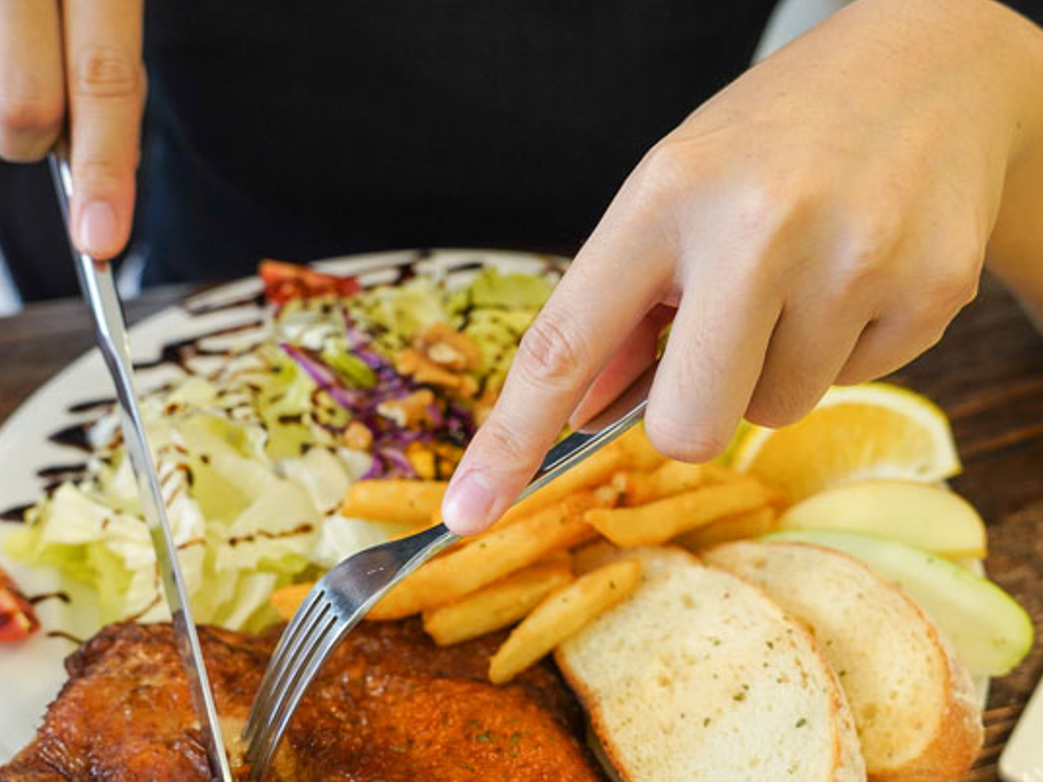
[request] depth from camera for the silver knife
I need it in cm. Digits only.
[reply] 31.8
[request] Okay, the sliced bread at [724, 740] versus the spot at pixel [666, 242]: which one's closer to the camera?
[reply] spot at pixel [666, 242]
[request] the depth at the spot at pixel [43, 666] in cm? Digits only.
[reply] 36.2
